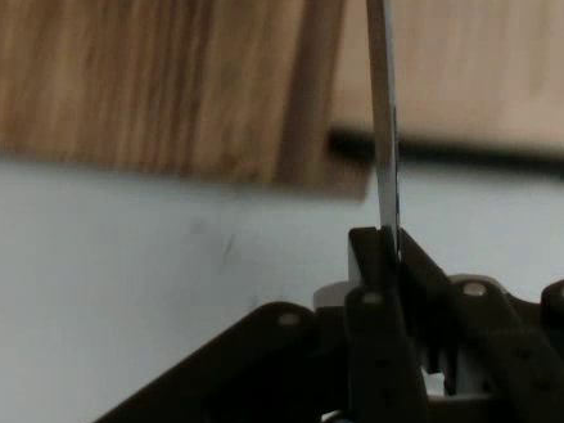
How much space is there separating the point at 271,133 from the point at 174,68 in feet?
0.22

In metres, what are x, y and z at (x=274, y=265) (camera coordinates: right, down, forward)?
(-0.004, 0.031, 0.447)

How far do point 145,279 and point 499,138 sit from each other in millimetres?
218

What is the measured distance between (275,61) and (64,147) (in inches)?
5.34

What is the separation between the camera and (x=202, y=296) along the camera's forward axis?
0.46m

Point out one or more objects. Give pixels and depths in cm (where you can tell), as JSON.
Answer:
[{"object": "knife", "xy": [380, 67]}, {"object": "box", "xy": [107, 16], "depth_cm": 44.4}]

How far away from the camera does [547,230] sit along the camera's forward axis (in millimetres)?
412

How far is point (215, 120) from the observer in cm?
42.9

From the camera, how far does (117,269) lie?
1.548 ft

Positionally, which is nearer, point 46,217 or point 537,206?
point 537,206

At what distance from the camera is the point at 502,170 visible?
419mm

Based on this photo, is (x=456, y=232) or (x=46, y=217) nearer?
(x=456, y=232)

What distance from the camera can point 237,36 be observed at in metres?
0.42

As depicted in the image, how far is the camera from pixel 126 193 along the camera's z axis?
18.61 inches

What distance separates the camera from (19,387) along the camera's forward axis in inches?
19.09

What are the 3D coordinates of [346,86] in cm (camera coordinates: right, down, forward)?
(3.4, -6.6, 41.0)

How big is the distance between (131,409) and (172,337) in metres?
0.35

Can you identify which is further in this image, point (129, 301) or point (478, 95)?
point (129, 301)
